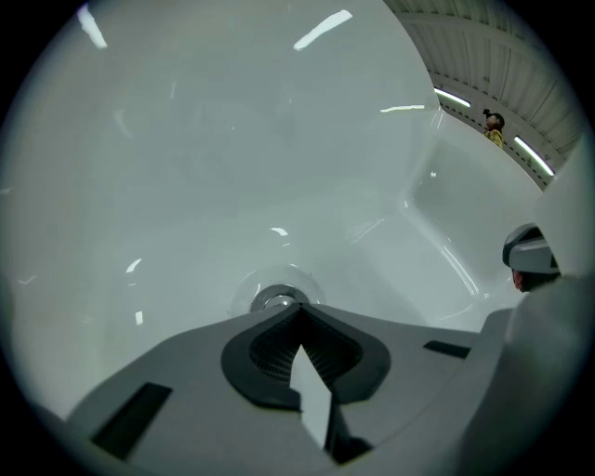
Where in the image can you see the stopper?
(277,298)

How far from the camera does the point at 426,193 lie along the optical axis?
0.388 meters

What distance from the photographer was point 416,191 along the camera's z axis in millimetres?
409

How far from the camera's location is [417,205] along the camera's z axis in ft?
1.358

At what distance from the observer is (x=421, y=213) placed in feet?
1.342
